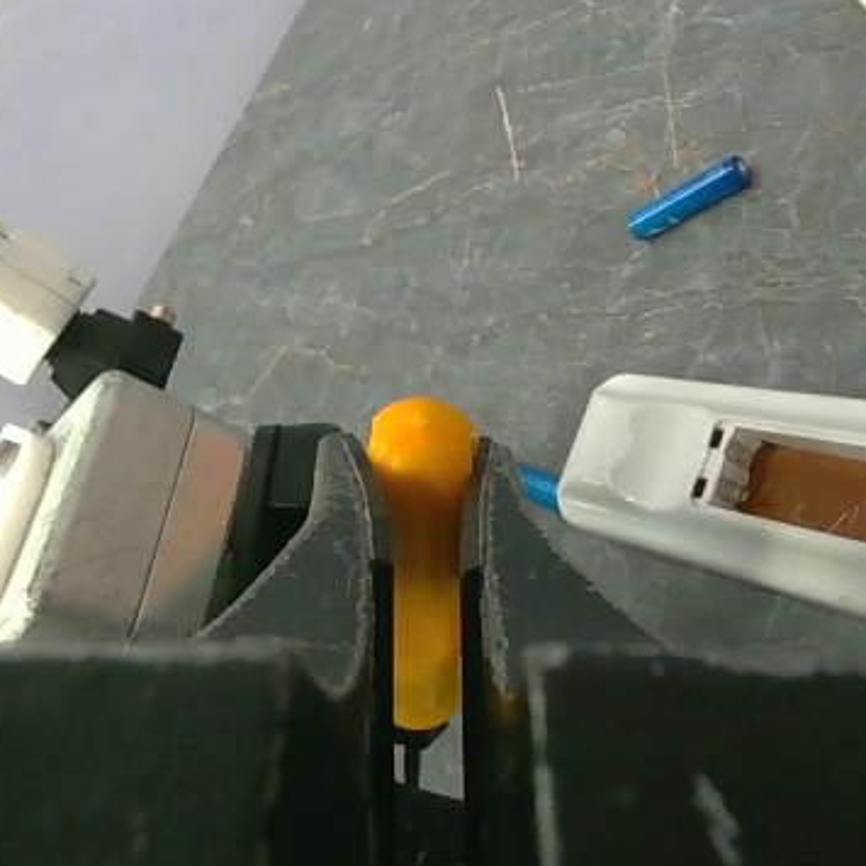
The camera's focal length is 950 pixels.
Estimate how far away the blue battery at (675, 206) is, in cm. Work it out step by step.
Physical size ~ 4.3 cm
Endpoints: (632, 232), (746, 167)
Apparent size = sqrt((746 - 632)**2 + (232 - 167)**2) = 131 px
Depth = focal length * physical size / apparent size = 950 * 4.3 / 131 = 31.2 cm
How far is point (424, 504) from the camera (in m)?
0.127
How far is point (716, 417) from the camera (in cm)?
24.6
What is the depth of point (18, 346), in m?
0.146
